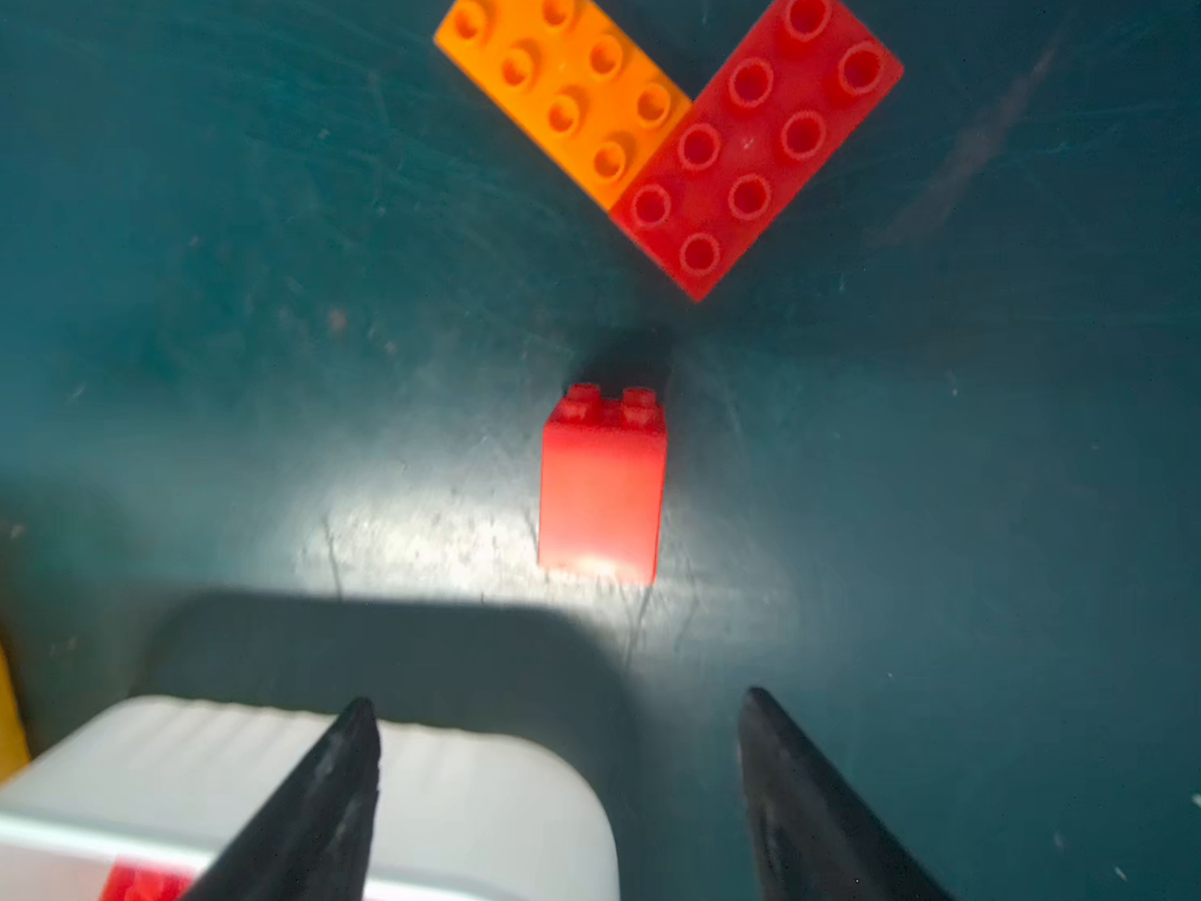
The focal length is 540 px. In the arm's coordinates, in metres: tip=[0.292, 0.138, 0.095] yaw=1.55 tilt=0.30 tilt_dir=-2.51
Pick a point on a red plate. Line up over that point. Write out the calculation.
Red plate: pixel (758, 134)
Going straight down, the gripper lands at: (577, 560)
Offset right in the image ~ 0.041 m
Offset up in the image ~ 0.100 m
Image right, in the arm's axes = (cos(yaw), sin(yaw)) = (cos(1.55), sin(1.55)) = (0.021, 1.000)
Image up, in the arm's axes = (-sin(yaw), cos(yaw)) = (-1.000, 0.021)
Move = offset right * image right + offset up * image up = 0.041 * (0.021, 1.000) + 0.100 * (-1.000, 0.021) = (-0.099, 0.043) m
Goal = tip + move = (0.292, 0.138) + (-0.099, 0.043) = (0.193, 0.181) m
Length of the move = sqrt((-0.099)**2 + 0.043**2) = 0.108 m
Lined up before moving (within 0.02 m)? 0.108 >= 0.02, so no
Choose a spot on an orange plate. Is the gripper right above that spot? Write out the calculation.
Orange plate: pixel (564, 77)
Going straight down, the gripper lands at: (577, 560)
Offset right in the image ~ -0.006 m
Offset up in the image ~ 0.116 m
Image right, in the arm's axes = (cos(yaw), sin(yaw)) = (cos(1.55), sin(1.55)) = (0.021, 1.000)
Image up, in the arm's axes = (-sin(yaw), cos(yaw)) = (-1.000, 0.021)
Move = offset right * image right + offset up * image up = -0.006 * (0.021, 1.000) + 0.116 * (-1.000, 0.021) = (-0.116, -0.004) m
Goal = tip + move = (0.292, 0.138) + (-0.116, -0.004) = (0.176, 0.134) m
Length of the move = sqrt((-0.116)**2 + (-0.004)**2) = 0.116 m
Lined up (within 0.02 m)? 0.116 >= 0.02, so no
